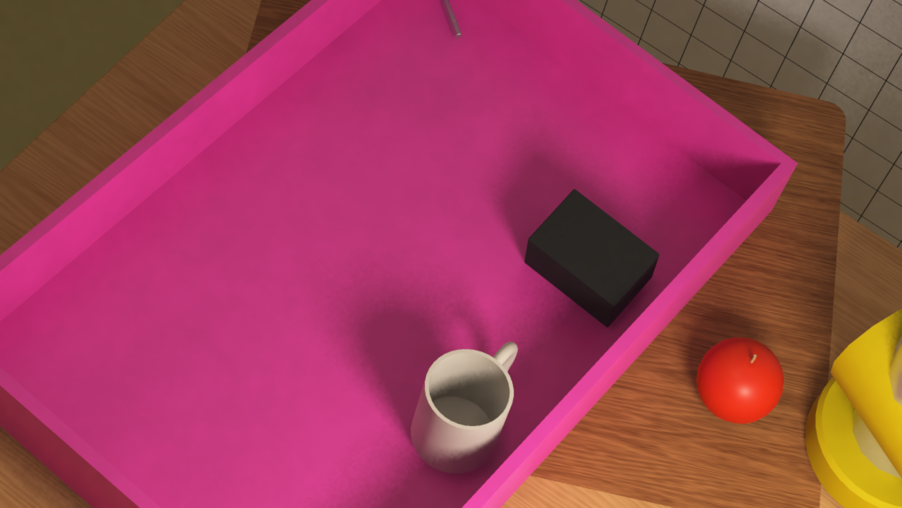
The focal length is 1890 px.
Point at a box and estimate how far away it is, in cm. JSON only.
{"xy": [590, 257], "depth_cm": 153.9}
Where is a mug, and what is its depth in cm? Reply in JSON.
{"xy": [464, 401], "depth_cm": 150.8}
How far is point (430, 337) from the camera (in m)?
1.538
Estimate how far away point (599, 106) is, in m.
1.685
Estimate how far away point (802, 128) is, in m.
1.712
